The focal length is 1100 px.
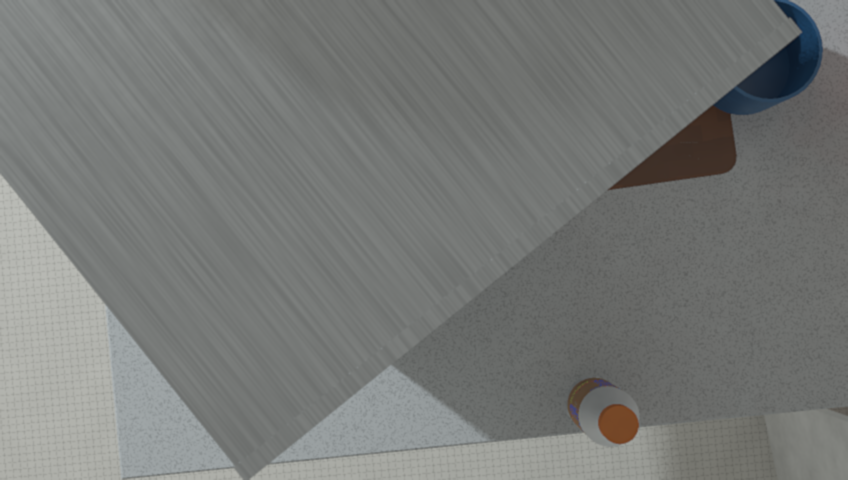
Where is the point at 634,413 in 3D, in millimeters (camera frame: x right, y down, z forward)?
(165, 136, 863)

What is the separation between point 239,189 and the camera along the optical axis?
0.35 meters

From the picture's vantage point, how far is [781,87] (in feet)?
3.30

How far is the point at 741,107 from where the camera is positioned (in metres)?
0.97

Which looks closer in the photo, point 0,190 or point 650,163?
point 650,163

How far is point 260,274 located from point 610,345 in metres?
0.70

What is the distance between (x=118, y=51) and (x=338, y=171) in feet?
0.26

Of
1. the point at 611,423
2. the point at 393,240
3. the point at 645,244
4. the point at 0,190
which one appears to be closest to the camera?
the point at 393,240

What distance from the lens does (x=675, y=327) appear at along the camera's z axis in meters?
1.01

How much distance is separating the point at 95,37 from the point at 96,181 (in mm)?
46

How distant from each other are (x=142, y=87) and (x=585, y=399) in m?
0.63

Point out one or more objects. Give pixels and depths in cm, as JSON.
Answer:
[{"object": "bottle", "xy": [602, 411], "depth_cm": 87.4}]

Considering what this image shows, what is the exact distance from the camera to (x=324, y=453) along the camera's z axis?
1002mm

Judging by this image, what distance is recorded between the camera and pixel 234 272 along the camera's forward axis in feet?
1.15

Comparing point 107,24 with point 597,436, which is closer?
point 107,24

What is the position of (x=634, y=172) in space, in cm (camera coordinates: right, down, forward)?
(19.2, -6.2, 100.8)

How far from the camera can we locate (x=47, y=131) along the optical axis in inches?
13.86

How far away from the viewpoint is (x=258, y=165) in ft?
1.16
